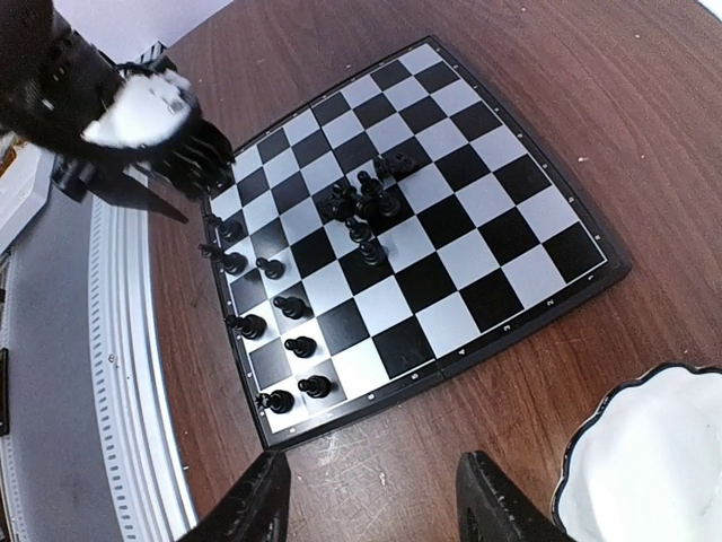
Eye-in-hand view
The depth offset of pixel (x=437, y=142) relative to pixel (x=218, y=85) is -165 millimetres.
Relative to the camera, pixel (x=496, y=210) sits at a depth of 247 millimetres.
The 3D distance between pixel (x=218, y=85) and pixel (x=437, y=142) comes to 335 millimetres.
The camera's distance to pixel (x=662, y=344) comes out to 196 millimetres.
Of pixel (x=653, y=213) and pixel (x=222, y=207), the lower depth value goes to pixel (x=653, y=213).
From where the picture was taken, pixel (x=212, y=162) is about 159 millimetres away.
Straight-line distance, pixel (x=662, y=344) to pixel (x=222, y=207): 373 millimetres.
